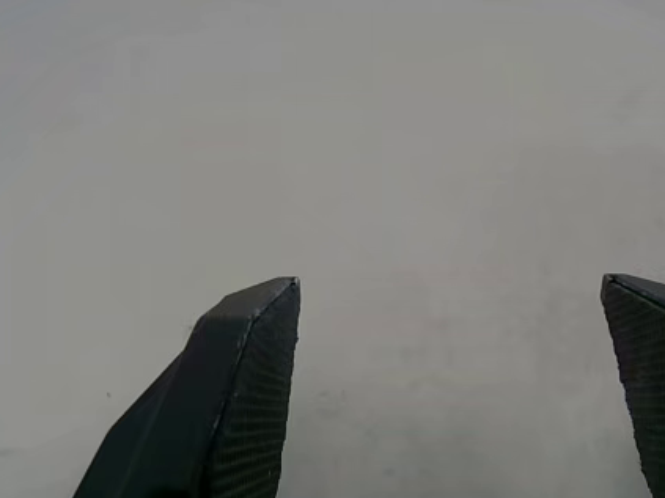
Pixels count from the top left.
d(the surface at <247, 340>, the surface at <480, 368>): 12.5 cm
d(the surface at <497, 324>, the surface at <400, 431>): 5.1 cm
d(the surface at <654, 363>, the surface at <535, 434>): 9.1 cm
the surface at <400, 431> z-depth: 17.1 cm
the surface at <247, 340> vs the surface at <497, 324> farther: the surface at <497, 324>
